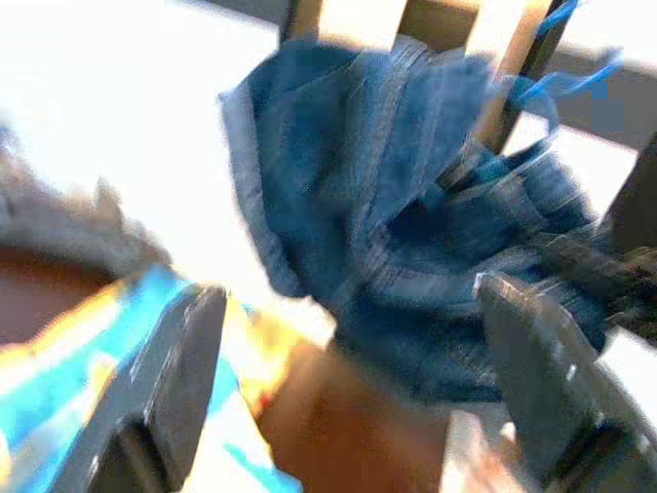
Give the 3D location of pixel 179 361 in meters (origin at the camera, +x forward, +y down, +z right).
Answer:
(0.077, 0.021, -0.028)

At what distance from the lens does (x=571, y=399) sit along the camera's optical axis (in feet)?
0.230

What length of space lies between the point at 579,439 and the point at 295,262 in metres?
0.261

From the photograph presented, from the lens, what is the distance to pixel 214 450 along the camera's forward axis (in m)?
0.320

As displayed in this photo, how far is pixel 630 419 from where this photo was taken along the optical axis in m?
0.063

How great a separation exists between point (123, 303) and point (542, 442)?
47.0 cm

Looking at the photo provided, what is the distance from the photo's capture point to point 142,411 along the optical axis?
65mm

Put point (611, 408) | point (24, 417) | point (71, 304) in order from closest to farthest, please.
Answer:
point (611, 408) < point (24, 417) < point (71, 304)

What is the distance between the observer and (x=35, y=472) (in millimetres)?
272

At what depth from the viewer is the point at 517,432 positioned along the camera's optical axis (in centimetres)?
8.6

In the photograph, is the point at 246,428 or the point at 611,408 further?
the point at 246,428

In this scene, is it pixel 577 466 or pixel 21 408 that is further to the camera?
pixel 21 408

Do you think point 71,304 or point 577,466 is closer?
point 577,466

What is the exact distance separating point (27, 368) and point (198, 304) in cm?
35.8

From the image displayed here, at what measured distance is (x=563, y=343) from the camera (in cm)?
7.6

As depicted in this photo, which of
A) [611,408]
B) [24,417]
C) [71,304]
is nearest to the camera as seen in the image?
[611,408]

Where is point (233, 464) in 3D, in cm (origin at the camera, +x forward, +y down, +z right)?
(31.6, 16.5, -7.4)

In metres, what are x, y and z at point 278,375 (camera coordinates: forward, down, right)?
(0.448, 0.138, -0.056)

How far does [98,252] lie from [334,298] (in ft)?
1.047

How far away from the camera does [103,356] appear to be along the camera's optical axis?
384mm

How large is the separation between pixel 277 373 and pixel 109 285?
0.225m

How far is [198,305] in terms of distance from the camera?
8.9 centimetres
